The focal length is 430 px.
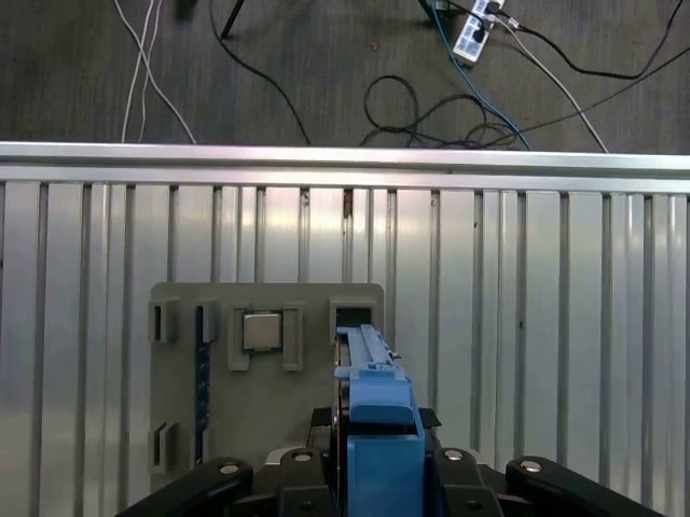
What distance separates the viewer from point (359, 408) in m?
0.123

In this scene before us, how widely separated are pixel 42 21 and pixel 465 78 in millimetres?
1255

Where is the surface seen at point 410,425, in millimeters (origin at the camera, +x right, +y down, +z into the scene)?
(20, 48, 125)

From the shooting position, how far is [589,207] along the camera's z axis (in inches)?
15.49

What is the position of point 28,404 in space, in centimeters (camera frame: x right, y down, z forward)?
(-28.7, 12.9, 38.6)

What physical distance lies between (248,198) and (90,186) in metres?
0.150

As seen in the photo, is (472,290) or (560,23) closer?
(472,290)

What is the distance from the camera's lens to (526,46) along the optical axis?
1255mm

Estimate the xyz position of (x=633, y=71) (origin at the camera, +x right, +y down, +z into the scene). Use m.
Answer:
(0.870, -0.574, 1.264)

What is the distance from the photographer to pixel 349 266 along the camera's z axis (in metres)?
0.392

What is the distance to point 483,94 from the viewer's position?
1.248m

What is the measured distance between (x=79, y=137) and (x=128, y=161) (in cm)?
106.3

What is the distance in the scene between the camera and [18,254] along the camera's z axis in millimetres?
389

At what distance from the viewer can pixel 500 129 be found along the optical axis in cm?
124.8

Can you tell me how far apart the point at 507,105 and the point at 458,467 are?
1333mm

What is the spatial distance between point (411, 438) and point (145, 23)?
1486 millimetres

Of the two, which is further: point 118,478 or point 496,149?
point 496,149

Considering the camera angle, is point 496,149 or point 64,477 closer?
point 64,477

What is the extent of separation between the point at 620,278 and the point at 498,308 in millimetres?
116

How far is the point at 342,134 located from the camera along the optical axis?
1243 millimetres

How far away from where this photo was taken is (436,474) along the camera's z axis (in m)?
0.109
